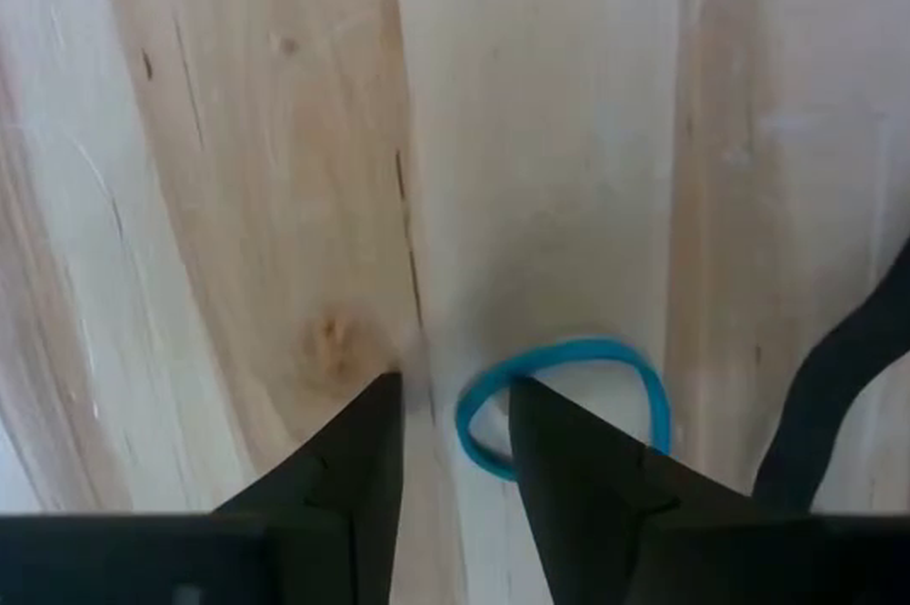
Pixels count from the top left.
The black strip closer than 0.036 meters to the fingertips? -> No
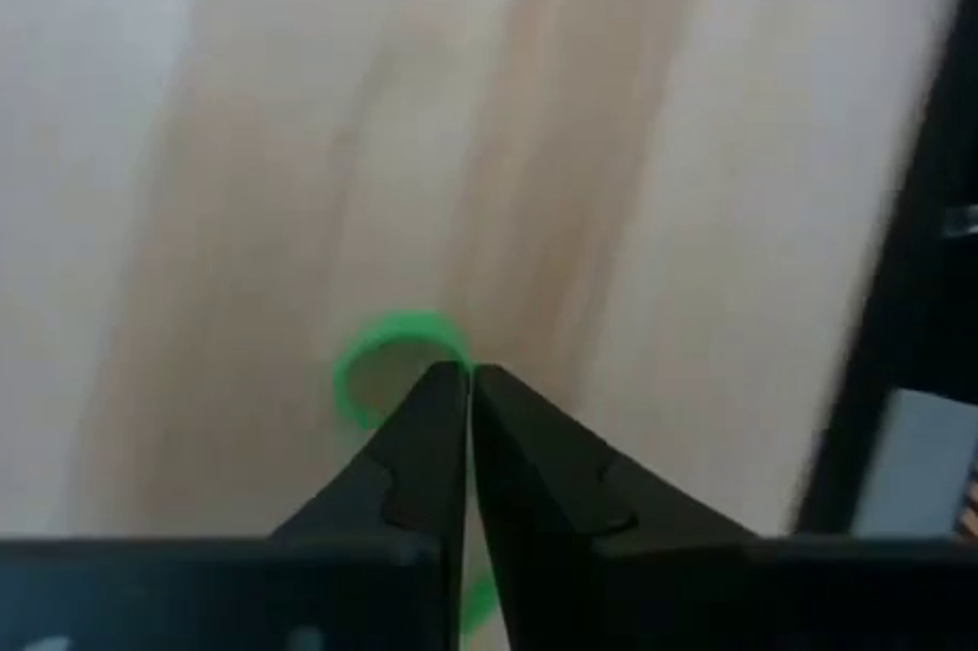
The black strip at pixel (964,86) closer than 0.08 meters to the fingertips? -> No
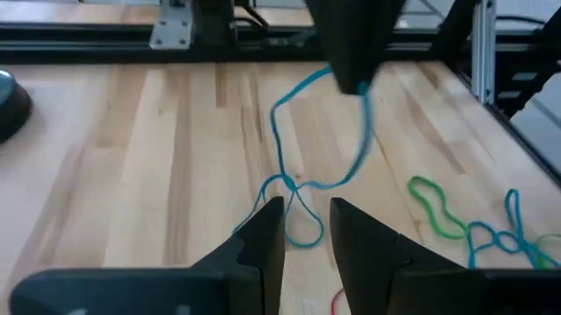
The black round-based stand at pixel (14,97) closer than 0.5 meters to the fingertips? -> Yes
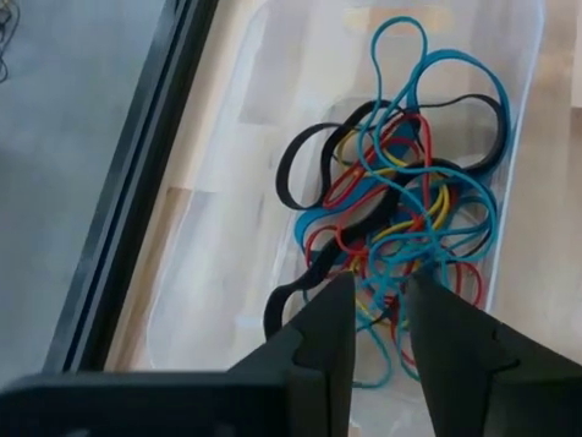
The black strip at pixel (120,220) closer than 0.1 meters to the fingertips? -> No
